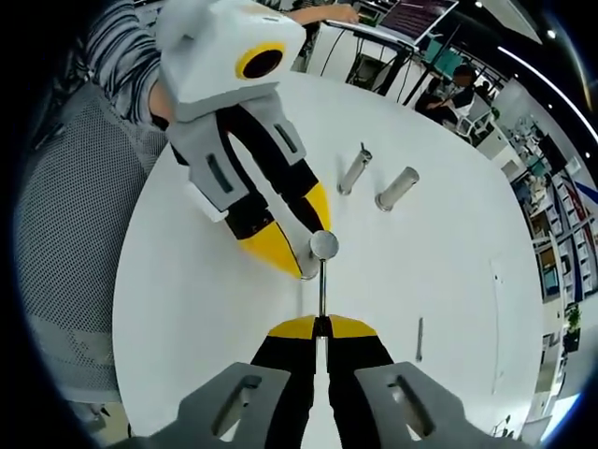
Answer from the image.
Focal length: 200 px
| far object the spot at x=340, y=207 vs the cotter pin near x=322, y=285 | spot at x=340, y=207 |
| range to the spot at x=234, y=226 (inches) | 4.3 |
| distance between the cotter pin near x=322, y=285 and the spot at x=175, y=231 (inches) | 5.9 |
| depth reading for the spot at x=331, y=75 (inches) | 58.2 |
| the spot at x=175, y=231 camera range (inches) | 6.4 |
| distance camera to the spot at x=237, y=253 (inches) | 6.7 |
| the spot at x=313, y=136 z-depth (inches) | 10.4 |
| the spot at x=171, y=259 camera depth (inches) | 5.9 |
